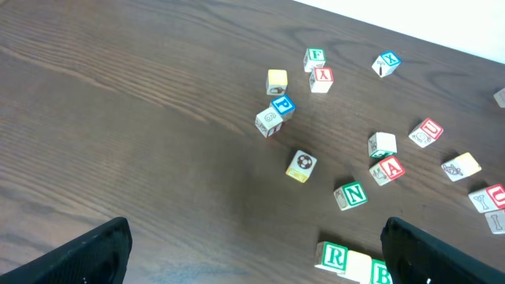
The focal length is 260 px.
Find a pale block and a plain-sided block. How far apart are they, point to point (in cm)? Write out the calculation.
Pale block: at (302, 165), depth ≈ 35.4 cm
Plain-sided block: at (461, 166), depth ≈ 37.7 cm
Gap in the image plane ≈ 24.3 cm
Depth gap = 37.7 - 35.4 = 2.3 cm
Total distance = √(gap in the image plane² + depth gap²) = √(24.3² + 2.3²) = 24.4 cm
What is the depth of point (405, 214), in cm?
36.9
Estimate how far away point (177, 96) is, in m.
0.42
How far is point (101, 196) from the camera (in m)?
0.34
